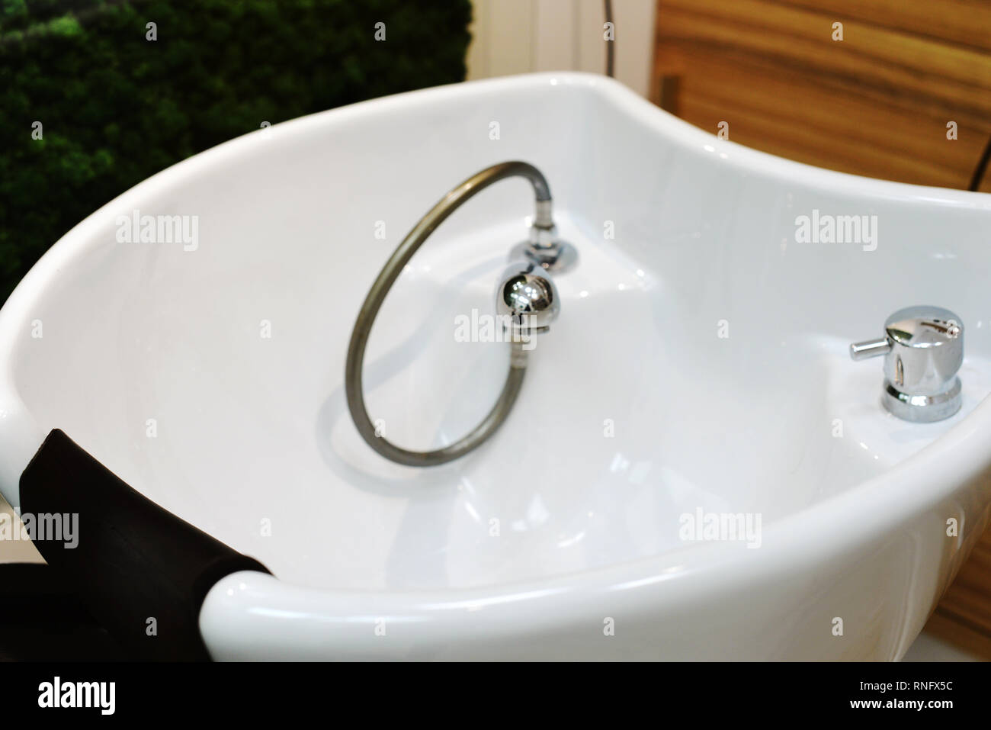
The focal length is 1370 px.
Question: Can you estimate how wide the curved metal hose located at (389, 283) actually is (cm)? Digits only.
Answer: 12.3

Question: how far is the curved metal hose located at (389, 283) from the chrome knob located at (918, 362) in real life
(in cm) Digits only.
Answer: 36.5

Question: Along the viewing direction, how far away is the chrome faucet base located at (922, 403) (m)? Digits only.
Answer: 0.884

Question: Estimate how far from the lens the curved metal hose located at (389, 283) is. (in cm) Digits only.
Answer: 97.4

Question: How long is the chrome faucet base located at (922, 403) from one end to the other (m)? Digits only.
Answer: 0.052

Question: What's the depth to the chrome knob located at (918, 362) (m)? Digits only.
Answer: 0.864

